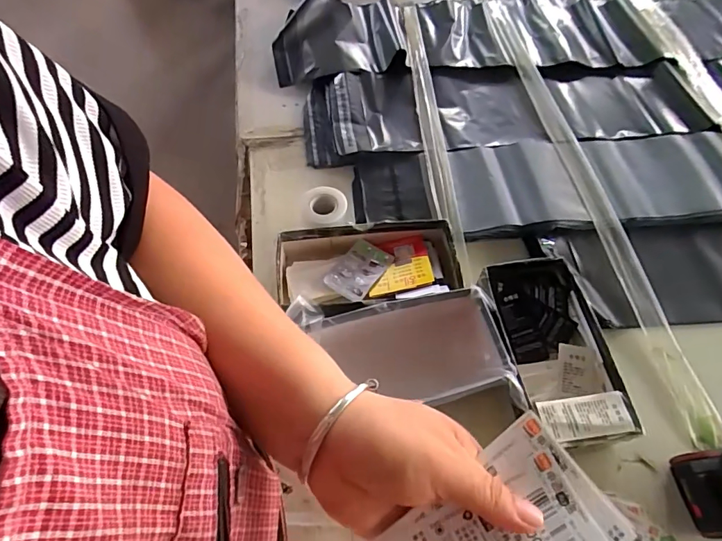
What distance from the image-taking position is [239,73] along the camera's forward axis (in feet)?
2.68

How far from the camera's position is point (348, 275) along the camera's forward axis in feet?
1.83

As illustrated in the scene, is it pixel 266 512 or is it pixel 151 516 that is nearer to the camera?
pixel 151 516

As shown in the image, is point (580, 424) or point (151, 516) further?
point (580, 424)

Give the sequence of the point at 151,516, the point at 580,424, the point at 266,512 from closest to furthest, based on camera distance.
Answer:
1. the point at 151,516
2. the point at 266,512
3. the point at 580,424

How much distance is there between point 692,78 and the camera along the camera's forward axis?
2.602 ft

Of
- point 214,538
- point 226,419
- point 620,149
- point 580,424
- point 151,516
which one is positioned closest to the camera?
point 151,516

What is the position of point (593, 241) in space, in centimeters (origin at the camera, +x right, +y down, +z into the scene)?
(31.7, -4.0, 61.4)

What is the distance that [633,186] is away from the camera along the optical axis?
683mm

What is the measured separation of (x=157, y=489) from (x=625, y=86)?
3.074ft

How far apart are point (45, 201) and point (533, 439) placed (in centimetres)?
27.4

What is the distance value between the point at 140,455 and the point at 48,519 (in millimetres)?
39

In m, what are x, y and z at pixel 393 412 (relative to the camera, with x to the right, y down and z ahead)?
(0.018, 0.077, 0.244)

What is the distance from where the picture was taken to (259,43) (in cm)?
83.7

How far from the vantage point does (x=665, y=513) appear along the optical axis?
1.498ft

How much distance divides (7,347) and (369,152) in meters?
0.59

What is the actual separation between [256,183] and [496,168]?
363mm

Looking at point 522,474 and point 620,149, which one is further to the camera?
point 620,149

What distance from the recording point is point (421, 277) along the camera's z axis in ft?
1.76

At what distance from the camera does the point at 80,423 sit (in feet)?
0.55

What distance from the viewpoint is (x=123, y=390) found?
0.19 m

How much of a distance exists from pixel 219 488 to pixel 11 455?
98 mm

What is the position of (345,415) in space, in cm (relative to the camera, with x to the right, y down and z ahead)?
(-0.8, 7.8, 24.2)
